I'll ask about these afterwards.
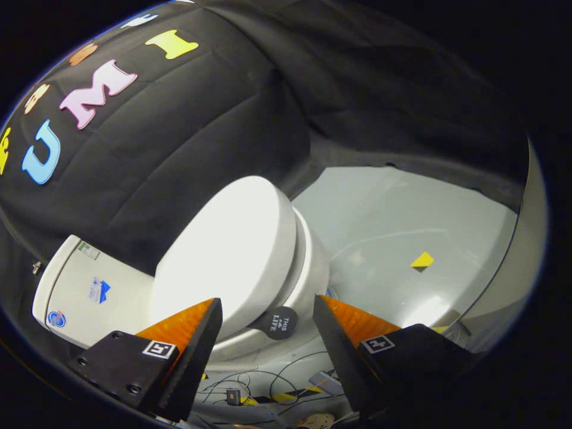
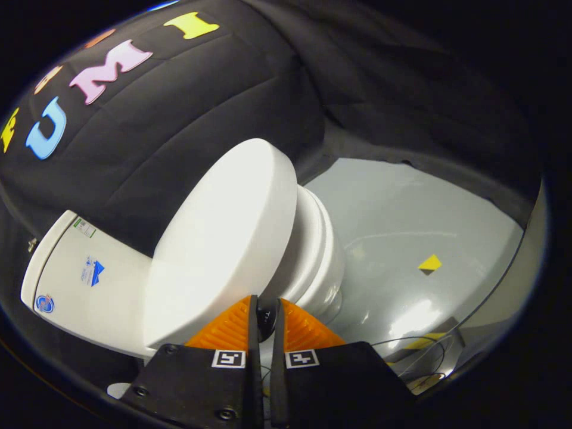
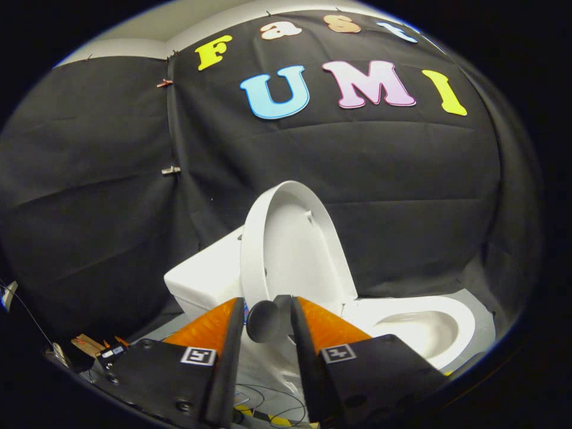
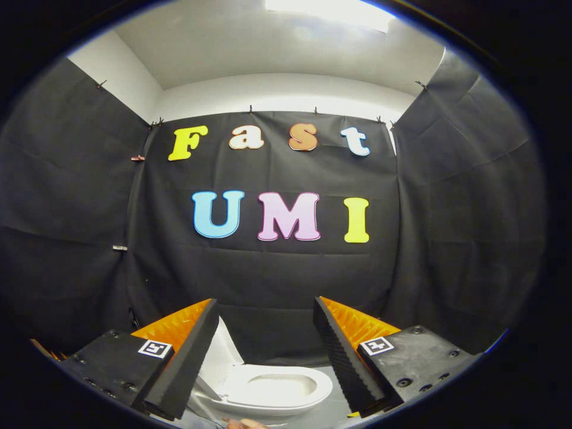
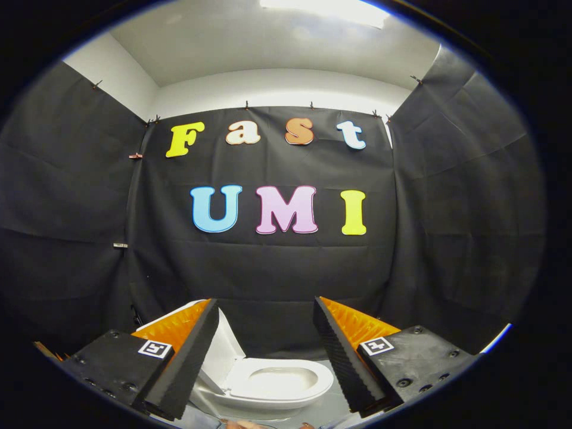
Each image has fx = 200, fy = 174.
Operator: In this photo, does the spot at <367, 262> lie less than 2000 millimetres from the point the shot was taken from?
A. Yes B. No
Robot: A
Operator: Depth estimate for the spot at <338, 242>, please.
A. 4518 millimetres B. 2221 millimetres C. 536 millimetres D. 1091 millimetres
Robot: D
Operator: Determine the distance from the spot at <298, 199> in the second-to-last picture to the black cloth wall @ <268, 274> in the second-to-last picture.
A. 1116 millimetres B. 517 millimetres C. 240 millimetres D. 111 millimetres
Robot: B
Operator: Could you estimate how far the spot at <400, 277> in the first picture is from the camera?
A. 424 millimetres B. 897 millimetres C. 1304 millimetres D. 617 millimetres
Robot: A
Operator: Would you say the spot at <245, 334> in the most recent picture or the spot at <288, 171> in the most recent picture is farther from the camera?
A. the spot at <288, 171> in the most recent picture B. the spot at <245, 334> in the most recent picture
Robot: A
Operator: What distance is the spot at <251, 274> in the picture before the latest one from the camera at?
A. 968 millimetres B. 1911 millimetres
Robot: A
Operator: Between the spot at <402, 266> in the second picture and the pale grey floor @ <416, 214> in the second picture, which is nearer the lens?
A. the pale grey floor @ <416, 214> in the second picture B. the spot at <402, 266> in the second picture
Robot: B
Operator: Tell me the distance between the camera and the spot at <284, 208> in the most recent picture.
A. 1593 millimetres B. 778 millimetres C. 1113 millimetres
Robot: C
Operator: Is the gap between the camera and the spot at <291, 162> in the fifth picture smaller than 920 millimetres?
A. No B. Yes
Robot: A
